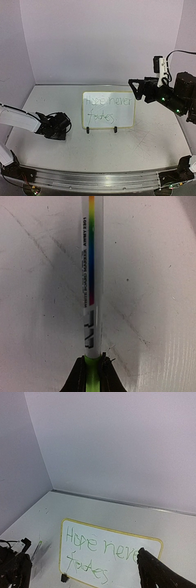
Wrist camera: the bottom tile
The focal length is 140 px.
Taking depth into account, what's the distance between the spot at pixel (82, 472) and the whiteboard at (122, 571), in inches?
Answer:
23.6 inches
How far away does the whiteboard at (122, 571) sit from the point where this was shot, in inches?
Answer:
13.5 inches
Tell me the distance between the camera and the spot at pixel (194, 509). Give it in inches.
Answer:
23.9 inches
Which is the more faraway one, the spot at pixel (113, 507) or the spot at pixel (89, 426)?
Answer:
The spot at pixel (113, 507)
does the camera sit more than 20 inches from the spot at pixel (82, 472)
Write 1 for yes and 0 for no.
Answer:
1
